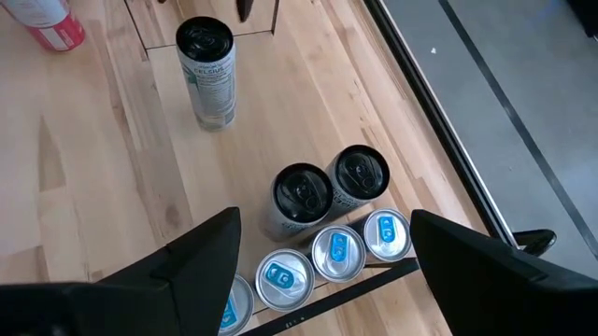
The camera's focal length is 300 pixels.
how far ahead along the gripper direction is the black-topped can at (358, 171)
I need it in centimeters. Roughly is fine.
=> 17 centimeters more.
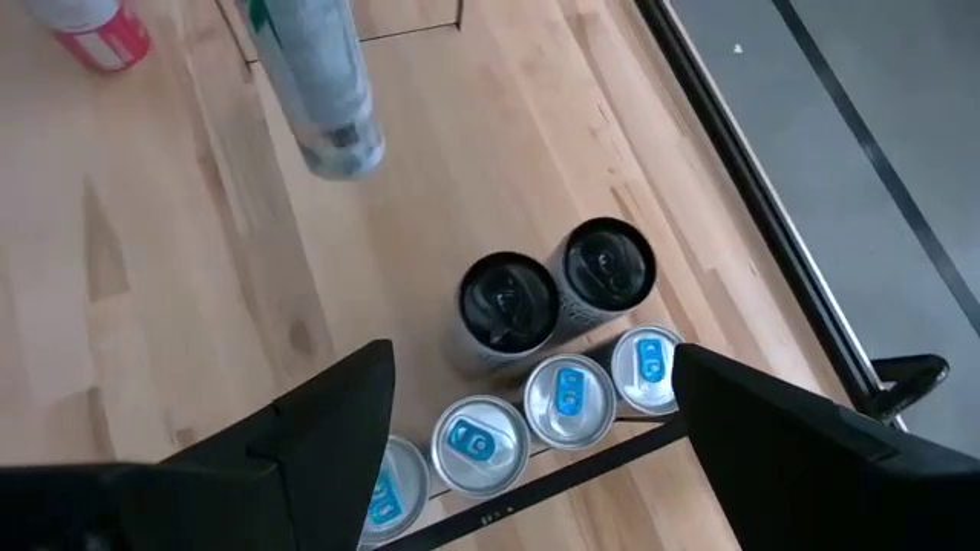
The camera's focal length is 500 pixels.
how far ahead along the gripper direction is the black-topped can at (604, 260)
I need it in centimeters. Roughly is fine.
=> 17 centimeters more.
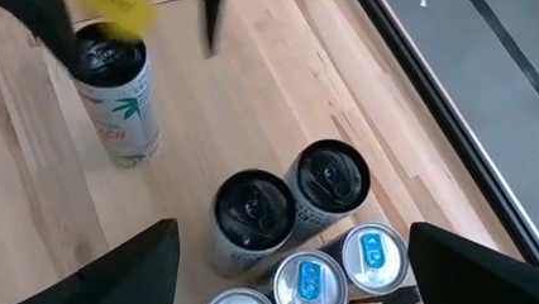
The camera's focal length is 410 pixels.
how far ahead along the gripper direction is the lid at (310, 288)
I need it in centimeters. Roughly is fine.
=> 14 centimeters more.
